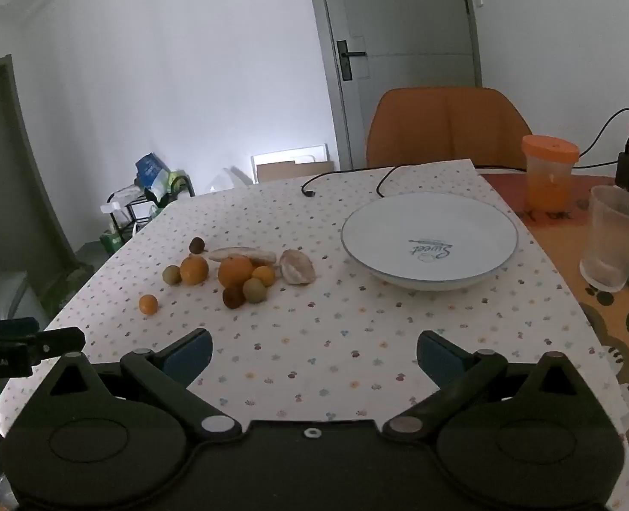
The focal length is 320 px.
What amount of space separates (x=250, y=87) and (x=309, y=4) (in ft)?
1.955

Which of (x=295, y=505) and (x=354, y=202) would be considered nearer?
(x=295, y=505)

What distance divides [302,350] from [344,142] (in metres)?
1.624

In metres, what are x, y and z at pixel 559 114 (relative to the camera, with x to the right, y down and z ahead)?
(0.863, -0.497, 0.804)

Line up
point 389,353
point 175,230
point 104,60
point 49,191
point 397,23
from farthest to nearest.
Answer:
1. point 49,191
2. point 104,60
3. point 397,23
4. point 175,230
5. point 389,353

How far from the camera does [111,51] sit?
1516mm

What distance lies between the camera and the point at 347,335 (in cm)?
28.0

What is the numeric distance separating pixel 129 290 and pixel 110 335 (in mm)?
96

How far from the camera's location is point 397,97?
0.747m

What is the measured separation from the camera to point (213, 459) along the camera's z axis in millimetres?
45

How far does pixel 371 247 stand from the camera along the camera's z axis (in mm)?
370

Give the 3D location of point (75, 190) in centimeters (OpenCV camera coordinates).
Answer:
(-201.5, -55.0, 211.6)

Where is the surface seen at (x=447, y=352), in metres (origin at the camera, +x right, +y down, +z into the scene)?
(0.046, 0.033, 0.100)

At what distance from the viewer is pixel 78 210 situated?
2.215 m

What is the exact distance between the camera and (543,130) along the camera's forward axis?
94.7cm

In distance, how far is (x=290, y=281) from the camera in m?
0.354

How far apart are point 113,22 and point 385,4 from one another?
1740 mm

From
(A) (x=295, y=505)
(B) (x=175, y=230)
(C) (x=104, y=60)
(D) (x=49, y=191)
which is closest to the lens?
(A) (x=295, y=505)

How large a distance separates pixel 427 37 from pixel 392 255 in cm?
159.9

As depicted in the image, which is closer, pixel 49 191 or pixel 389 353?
pixel 389 353

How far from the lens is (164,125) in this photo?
1.787 m

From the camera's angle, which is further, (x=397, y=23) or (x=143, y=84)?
(x=143, y=84)

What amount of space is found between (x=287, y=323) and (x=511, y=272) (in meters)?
0.247
